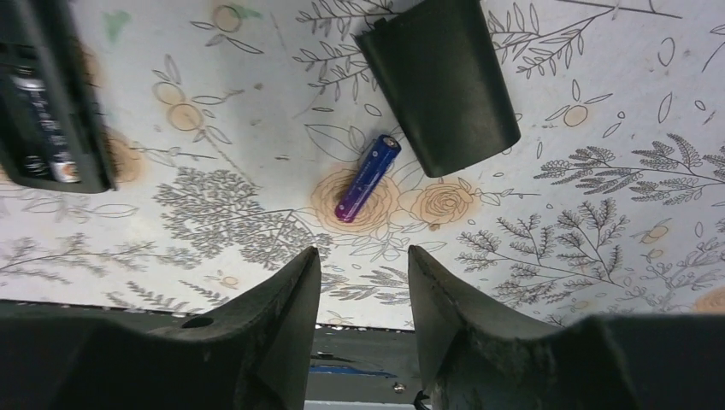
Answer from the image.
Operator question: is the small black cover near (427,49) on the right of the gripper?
yes

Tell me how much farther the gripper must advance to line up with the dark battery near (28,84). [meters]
0.024 meters

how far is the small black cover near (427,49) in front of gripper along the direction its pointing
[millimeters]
35 millimeters

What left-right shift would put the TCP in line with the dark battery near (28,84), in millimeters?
107 millimeters left

